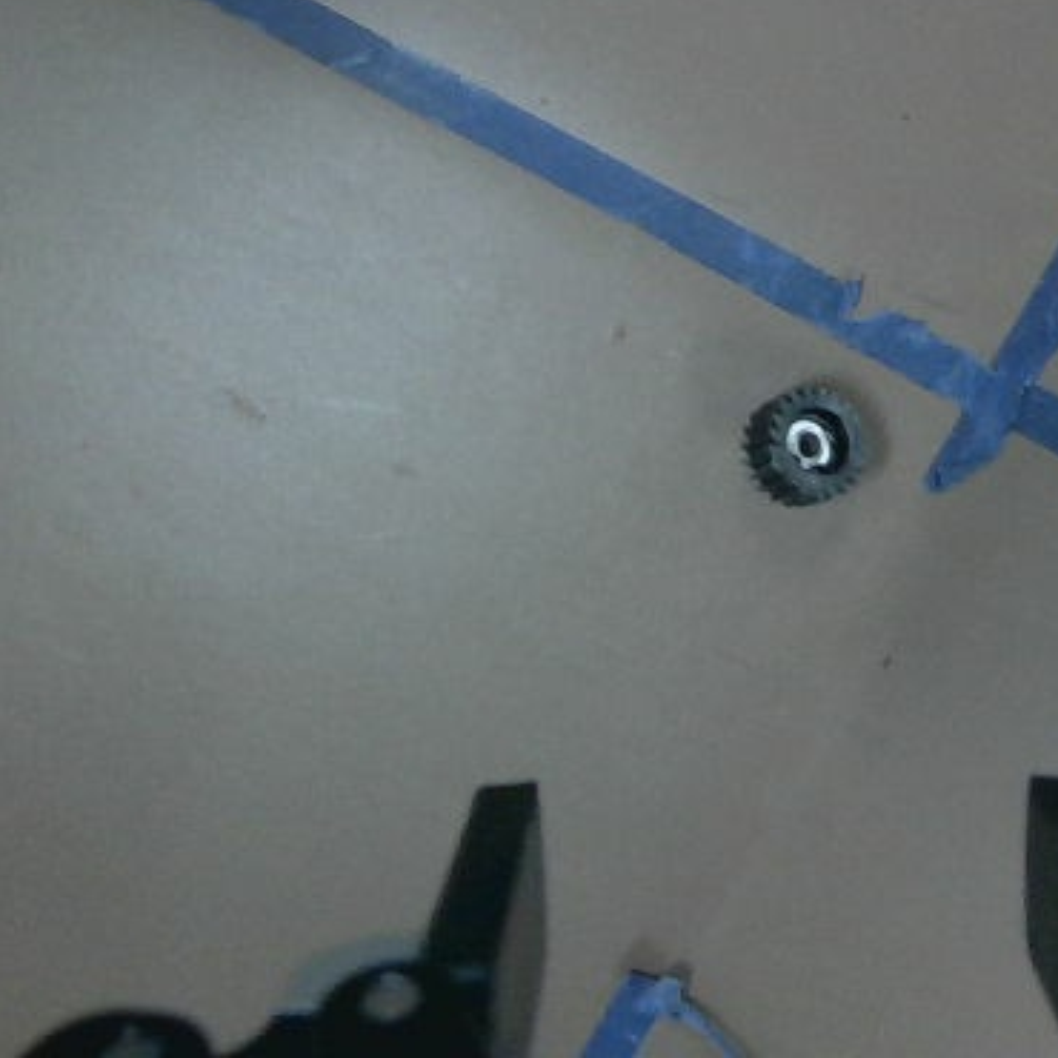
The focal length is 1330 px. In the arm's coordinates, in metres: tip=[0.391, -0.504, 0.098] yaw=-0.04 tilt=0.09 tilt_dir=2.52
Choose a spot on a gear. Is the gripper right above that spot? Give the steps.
Gear: pixel (807, 456)
Spot straight below the gripper: (784, 628)
Error right in the image ~ 0.006 m
Error up in the image ~ 0.034 m
Image right, in the arm's axes = (cos(yaw), sin(yaw)) = (cos(-0.04), sin(-0.04)) = (0.999, -0.040)
Image up, in the arm's axes = (-sin(yaw), cos(yaw)) = (0.040, 0.999)
Move = error right * image right + error up * image up = 0.006 * (0.999, -0.040) + 0.034 * (0.040, 0.999) = (0.007, 0.034) m
Target = tip + move = (0.391, -0.504) + (0.007, 0.034) = (0.398, -0.470) m
Length of the move = sqrt(0.007**2 + 0.034**2) = 0.035 m
Lined up (within 0.02 m)? 0.035 >= 0.02, so no
